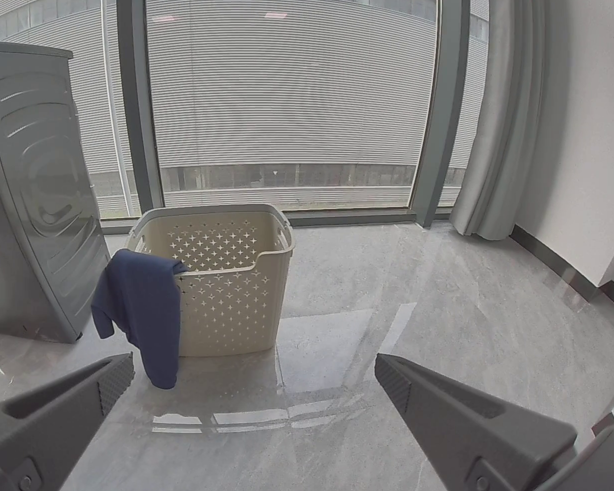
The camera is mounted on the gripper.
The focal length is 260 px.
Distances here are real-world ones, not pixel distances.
how far apart the spot at (293, 398) and the spot at (143, 309) 420 mm.
Out of the spot at (143, 309) and the spot at (372, 249), which one is the farther away? The spot at (372, 249).
Which is closer: the spot at (215, 272), the spot at (236, 168)? The spot at (215, 272).
Tell me if the spot at (208, 32) is farther away than the spot at (293, 398). Yes or no? Yes.
What depth does the camera see the spot at (189, 194) at? 1192 mm.
